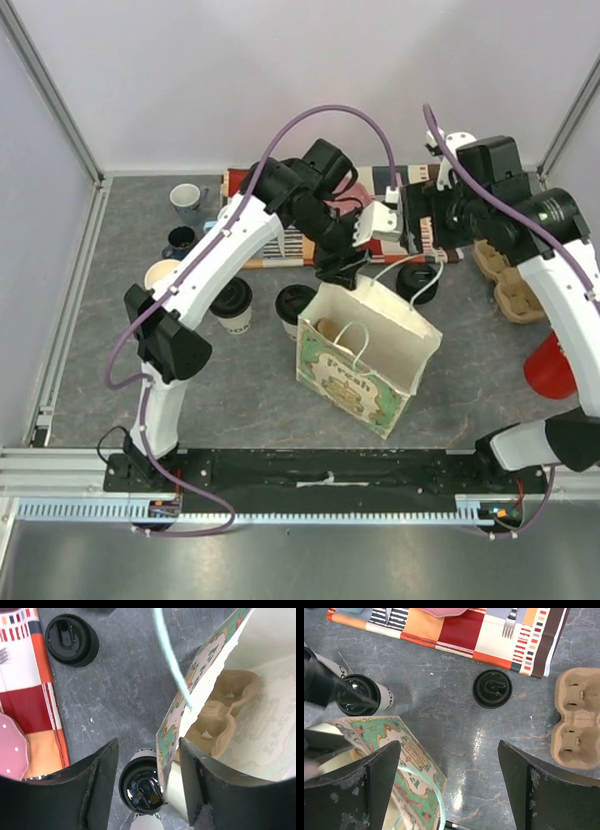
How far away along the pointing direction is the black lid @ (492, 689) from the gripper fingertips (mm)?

231

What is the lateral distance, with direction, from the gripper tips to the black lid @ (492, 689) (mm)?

right by 95

